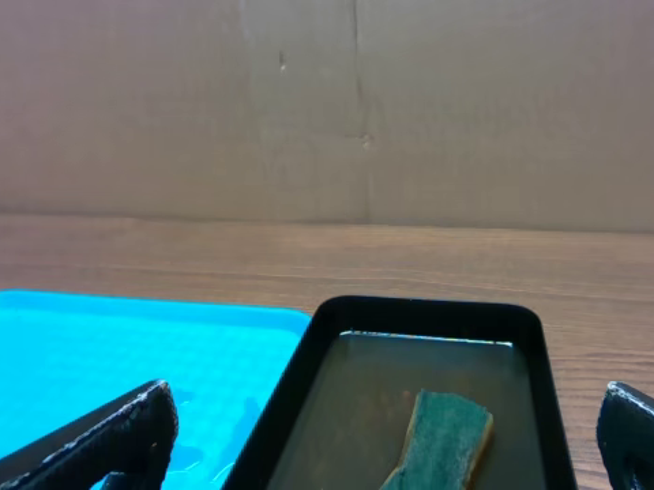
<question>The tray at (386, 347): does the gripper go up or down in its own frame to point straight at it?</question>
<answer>For pointing at the tray at (386, 347), the required vertical shift in the tool frame is down.</answer>
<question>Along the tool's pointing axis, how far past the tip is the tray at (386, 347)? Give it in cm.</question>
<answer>Along the tool axis, the tray at (386, 347) sits beyond the tool tip by 24.5 centimetres.</answer>
